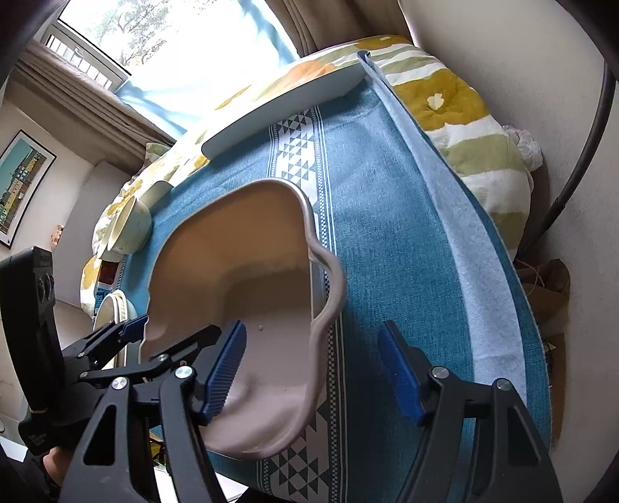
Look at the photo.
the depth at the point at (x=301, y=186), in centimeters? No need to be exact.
~20 centimeters

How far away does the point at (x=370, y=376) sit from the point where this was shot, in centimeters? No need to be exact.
~12 centimeters

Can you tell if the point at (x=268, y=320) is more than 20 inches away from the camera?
no

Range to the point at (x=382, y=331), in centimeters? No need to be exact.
~11 centimeters

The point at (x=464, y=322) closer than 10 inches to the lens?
yes

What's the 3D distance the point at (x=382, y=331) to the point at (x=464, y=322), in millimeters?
~50 millimeters

